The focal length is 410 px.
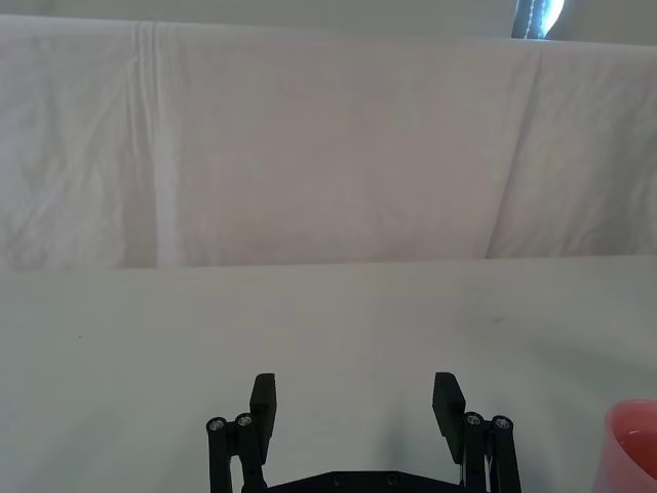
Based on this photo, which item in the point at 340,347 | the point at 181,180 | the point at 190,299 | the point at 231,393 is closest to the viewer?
the point at 231,393

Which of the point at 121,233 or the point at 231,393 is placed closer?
the point at 231,393

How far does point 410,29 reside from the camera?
0.592 m

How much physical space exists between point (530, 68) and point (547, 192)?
0.193 meters

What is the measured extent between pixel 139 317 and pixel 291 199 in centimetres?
25.2

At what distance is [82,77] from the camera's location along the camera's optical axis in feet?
1.583

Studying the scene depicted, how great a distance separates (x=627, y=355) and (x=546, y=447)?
0.177 metres

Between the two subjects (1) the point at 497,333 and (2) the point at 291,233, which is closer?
(1) the point at 497,333

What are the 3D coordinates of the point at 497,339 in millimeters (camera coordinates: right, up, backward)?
(174, -98, -428)

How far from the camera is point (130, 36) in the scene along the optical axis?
469 mm

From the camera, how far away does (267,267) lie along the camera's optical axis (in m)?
0.558

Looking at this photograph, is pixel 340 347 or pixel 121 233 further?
pixel 121 233

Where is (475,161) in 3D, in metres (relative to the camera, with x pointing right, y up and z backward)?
(0.208, 0.123, -0.589)

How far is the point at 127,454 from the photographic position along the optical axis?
0.976 feet

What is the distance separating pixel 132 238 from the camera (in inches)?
22.94

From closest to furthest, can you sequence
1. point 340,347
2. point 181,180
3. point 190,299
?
point 340,347 → point 190,299 → point 181,180

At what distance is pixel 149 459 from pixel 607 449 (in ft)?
0.970

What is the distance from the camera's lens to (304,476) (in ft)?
0.933

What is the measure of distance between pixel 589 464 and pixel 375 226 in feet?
1.300

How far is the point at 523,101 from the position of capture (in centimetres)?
55.9

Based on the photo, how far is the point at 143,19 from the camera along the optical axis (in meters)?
0.541

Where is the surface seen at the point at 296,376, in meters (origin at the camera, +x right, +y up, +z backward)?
(-0.033, -0.119, -0.373)

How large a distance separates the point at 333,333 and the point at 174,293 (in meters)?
0.206
